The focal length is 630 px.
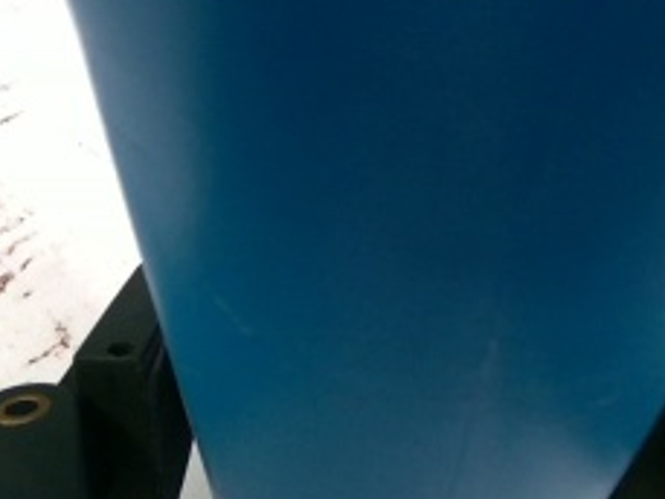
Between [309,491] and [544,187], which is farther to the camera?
[309,491]

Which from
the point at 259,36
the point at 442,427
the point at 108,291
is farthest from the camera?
the point at 108,291

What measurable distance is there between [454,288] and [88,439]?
1.84 inches

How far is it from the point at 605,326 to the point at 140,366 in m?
0.051

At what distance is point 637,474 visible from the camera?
3.14 inches

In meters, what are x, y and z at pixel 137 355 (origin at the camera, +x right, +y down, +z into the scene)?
(-0.024, 0.013, 0.075)

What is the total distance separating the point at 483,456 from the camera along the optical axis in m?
0.060

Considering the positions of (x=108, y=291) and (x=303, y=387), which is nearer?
(x=303, y=387)

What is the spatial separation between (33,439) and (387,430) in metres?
0.037

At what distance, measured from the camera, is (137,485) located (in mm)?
77

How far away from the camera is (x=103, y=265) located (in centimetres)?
20.2

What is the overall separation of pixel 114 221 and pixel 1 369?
6.4 cm

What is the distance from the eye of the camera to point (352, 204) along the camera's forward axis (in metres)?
0.043

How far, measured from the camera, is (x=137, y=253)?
0.206 m

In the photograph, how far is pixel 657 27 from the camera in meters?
0.035

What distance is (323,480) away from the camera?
2.50 inches

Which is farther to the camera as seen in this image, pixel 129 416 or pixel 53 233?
pixel 53 233

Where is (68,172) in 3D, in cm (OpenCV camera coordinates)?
(-10.0, -2.9, 23.3)

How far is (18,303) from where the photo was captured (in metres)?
0.191

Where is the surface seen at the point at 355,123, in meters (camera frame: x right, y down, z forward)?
(0.001, -0.008, 0.039)

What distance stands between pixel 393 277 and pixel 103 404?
0.152 ft

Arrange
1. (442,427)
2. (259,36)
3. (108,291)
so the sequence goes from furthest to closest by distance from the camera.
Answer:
(108,291) > (442,427) > (259,36)

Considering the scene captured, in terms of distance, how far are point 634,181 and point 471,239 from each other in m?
0.011
